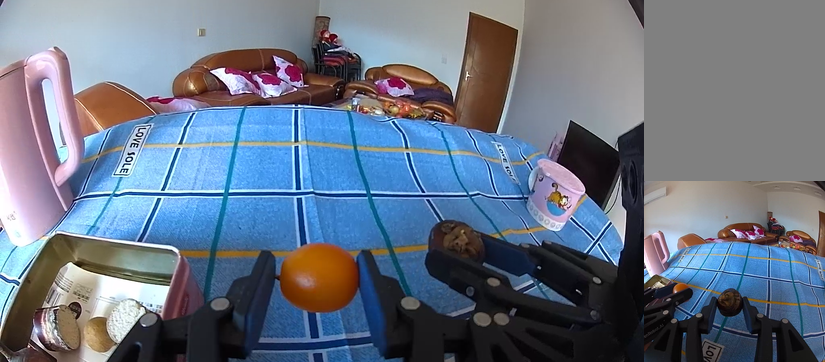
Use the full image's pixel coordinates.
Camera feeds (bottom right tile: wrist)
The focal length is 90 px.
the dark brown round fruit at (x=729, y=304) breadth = 3.5cm
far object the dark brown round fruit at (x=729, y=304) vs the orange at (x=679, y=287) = the orange
